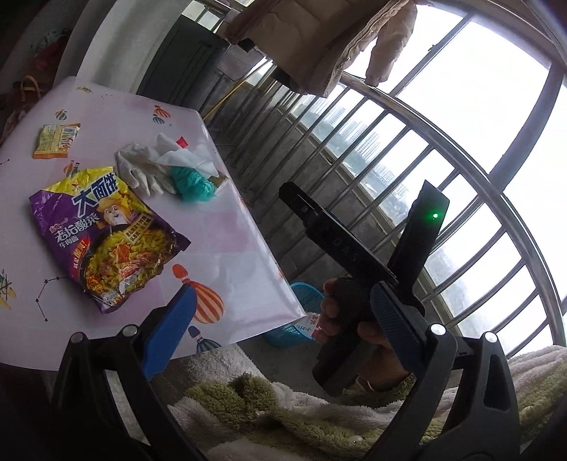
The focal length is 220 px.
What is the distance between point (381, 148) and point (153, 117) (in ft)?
3.044

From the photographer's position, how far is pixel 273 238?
1.314m

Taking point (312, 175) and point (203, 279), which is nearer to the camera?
point (203, 279)

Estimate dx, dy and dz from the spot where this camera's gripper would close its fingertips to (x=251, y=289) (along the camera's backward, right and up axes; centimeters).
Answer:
(-20.8, -5.2, -6.6)

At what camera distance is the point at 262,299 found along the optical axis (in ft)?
1.111

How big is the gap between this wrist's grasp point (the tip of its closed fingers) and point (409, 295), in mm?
95

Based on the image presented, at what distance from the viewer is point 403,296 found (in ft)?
0.451

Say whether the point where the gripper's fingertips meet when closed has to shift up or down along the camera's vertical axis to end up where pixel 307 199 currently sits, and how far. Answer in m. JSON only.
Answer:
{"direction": "up", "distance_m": 0.056}

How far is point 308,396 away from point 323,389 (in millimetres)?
730

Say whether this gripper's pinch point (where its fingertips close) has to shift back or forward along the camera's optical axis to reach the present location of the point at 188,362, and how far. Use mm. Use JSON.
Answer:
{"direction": "forward", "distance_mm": 75}

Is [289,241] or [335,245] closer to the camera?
[335,245]

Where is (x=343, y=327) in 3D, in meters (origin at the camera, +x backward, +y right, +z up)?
(-0.178, 0.055, -0.092)

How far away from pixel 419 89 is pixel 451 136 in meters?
0.374

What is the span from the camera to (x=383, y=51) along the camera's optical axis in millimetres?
692

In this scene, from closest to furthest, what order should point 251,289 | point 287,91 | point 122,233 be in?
1. point 122,233
2. point 251,289
3. point 287,91

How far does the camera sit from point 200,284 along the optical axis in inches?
11.15

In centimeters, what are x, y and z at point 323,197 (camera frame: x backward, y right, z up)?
(-114.4, 21.2, 15.3)

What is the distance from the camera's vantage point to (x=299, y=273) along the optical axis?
1122mm

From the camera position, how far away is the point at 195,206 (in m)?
0.382

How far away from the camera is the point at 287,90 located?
141.8 centimetres

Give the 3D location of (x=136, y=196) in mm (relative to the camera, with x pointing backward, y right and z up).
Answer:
(-282, -231, 46)

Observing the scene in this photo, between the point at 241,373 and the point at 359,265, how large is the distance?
228mm

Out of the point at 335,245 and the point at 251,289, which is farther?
the point at 251,289

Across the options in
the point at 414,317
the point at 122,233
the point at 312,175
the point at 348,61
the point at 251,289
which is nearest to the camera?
the point at 414,317

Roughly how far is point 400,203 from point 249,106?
1.485 m

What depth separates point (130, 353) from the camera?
0.163ft

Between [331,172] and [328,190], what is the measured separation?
103 millimetres
